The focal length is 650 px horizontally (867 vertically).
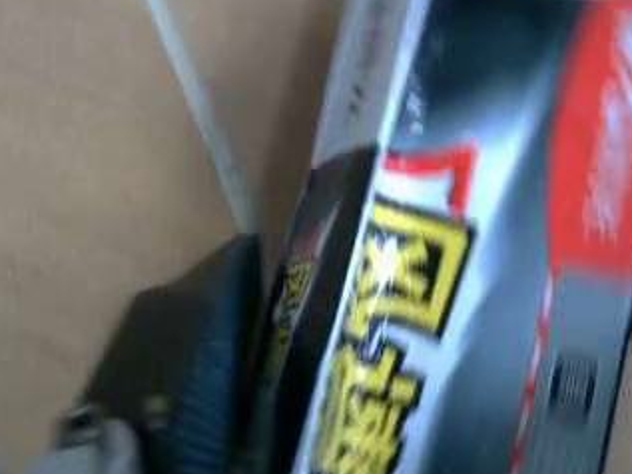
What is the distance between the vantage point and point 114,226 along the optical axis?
0.478ft

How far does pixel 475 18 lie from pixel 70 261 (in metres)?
0.094

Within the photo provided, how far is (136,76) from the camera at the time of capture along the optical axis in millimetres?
151

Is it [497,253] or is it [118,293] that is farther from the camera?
[118,293]

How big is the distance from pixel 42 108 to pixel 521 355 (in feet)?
0.365

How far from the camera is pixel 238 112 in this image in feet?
0.483

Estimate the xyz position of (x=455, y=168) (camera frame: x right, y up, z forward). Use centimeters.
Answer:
(2.4, 0.9, 11.0)

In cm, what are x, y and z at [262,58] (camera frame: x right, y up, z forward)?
(-1.2, 3.0, 14.8)

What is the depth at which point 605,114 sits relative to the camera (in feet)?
0.350

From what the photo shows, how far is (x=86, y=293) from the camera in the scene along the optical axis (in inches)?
5.68

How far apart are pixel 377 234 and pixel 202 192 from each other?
51mm

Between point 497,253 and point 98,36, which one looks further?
point 98,36

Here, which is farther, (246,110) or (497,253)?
(246,110)

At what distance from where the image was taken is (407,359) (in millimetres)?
106

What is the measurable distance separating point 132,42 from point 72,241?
0.119 ft

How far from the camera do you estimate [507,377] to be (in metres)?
0.104

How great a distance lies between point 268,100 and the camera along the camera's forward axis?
0.146 m

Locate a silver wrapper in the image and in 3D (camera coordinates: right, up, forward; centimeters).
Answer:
[475, 365], at (2.6, -1.6, 10.5)
